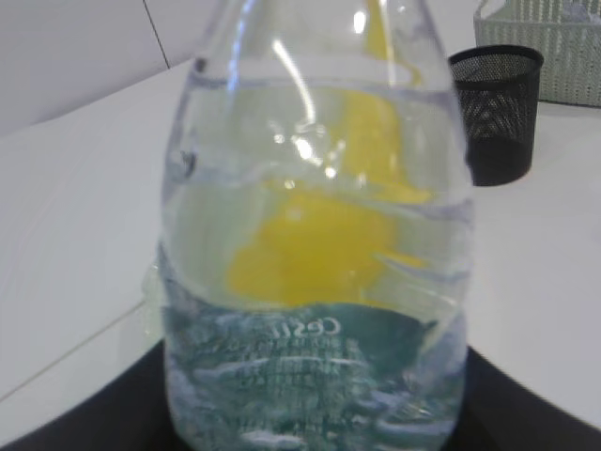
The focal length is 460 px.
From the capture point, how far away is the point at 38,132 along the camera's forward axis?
2.600 feet

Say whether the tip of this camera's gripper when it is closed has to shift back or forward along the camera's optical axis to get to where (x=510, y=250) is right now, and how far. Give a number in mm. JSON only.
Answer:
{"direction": "forward", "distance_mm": 243}

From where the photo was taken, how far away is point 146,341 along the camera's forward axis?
0.36m

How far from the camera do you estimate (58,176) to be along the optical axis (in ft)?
2.09

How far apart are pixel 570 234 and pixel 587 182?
7.5 centimetres

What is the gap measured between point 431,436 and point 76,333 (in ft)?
1.21

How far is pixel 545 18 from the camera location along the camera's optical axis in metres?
0.60

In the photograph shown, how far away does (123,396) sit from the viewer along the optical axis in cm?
7.4

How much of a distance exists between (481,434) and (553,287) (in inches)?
11.78

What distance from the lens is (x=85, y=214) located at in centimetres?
54.0

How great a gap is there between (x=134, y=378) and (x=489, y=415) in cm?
5.8

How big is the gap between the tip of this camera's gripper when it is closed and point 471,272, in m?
0.27

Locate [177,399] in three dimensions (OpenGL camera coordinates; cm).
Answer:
(-2.1, -3.2, -7.9)

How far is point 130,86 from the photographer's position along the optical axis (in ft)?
2.94

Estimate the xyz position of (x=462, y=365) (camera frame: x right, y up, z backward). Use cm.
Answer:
(3.0, -2.9, -8.6)

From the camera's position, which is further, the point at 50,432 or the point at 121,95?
the point at 121,95

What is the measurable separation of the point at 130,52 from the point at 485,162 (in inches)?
28.85

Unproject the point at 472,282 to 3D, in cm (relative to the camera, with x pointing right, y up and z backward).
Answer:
(12.8, -5.4, -34.5)

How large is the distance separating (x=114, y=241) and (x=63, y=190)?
172 mm

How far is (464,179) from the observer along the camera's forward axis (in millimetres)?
438

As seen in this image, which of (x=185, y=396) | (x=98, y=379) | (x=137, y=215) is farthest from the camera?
(x=137, y=215)

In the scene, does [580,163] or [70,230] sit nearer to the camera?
[580,163]

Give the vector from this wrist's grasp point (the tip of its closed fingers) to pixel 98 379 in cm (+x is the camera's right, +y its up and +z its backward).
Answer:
(-15.2, -8.9, -22.3)

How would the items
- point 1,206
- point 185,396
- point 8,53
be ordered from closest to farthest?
point 185,396 → point 1,206 → point 8,53

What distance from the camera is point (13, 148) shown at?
0.75 metres

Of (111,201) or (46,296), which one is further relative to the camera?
(111,201)

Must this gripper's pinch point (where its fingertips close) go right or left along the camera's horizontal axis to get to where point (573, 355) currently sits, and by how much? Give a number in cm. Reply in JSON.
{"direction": "right", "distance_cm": 16.2}
